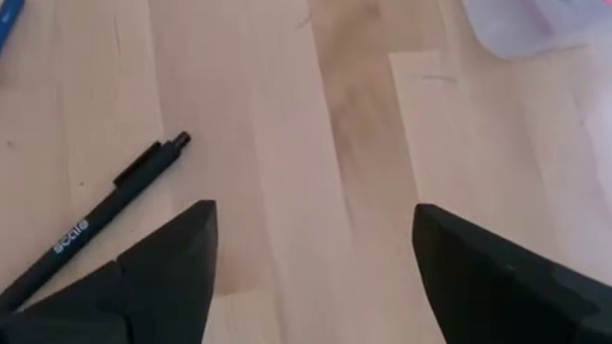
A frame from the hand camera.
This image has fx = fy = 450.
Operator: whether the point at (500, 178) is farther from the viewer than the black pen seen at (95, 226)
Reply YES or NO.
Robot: YES.
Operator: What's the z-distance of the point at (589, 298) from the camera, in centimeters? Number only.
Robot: 6.8
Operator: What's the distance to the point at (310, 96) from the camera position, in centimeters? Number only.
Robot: 25.4
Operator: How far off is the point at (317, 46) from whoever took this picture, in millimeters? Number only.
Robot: 261
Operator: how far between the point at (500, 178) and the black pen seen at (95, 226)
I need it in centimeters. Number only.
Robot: 23.8
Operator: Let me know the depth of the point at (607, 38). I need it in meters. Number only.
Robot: 0.351
